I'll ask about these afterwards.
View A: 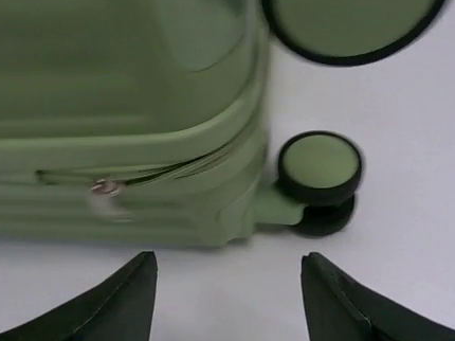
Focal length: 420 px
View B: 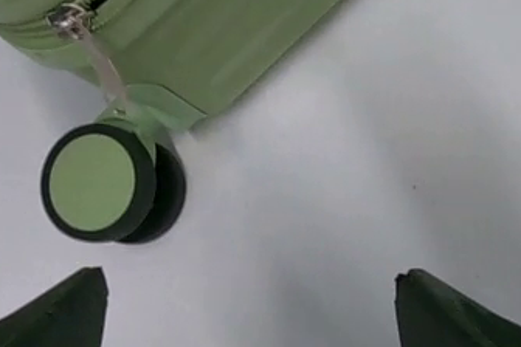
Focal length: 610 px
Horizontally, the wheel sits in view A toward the right.
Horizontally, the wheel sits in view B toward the left.
